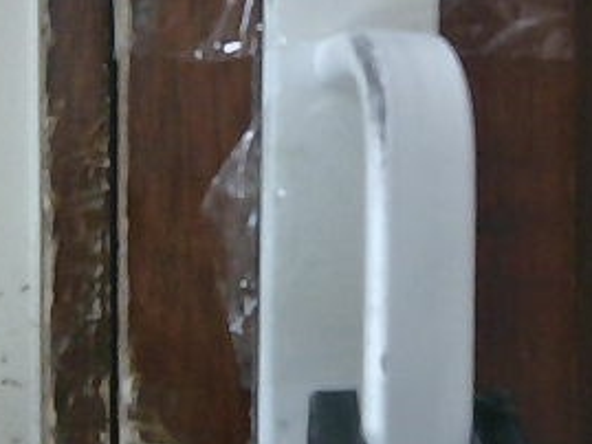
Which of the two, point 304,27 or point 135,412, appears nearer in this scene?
point 304,27

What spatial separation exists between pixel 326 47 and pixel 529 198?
0.210ft

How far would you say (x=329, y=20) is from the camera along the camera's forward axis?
0.537 ft

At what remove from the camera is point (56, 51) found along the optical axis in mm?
203

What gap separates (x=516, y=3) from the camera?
0.188 meters

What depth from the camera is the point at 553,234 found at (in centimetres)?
20.3

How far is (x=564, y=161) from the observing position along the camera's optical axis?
203 mm

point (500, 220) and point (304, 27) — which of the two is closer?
point (304, 27)

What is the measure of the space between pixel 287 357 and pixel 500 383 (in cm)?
5.9

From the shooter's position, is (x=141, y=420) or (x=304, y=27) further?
(x=141, y=420)

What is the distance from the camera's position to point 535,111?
19.8 centimetres

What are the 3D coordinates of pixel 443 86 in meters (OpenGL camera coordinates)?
(0.019, 0.018, -0.135)

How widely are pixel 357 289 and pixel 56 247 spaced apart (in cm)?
7.0

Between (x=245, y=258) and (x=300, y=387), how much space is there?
0.143 feet

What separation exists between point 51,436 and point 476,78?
108 mm

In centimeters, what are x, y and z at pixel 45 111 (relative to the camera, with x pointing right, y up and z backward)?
(-4.9, 2.2, -20.4)

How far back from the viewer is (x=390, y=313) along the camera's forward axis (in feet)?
0.437

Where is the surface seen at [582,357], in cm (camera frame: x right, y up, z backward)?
(6.4, -3.0, -23.0)

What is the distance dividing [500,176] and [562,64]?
1.01 inches

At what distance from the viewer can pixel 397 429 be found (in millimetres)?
133

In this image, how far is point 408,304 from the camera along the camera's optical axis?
133mm
